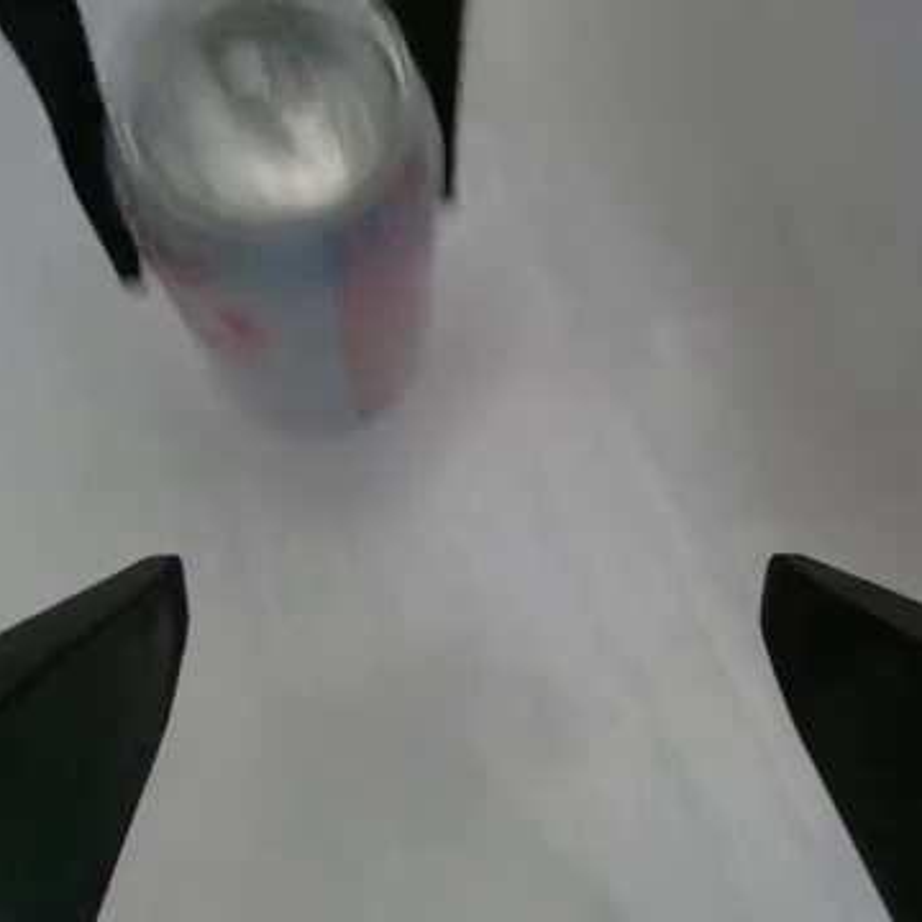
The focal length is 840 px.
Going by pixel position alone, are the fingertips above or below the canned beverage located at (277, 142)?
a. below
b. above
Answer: a
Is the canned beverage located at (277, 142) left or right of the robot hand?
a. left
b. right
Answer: a
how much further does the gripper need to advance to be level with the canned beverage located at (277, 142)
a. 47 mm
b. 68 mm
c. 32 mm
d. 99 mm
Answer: b
